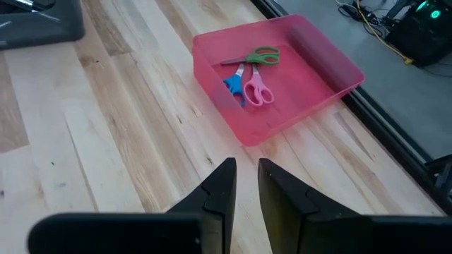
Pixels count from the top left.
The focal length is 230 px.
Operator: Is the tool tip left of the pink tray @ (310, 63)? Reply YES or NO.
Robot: YES
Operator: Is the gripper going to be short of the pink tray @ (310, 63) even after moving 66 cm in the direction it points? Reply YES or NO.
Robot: NO
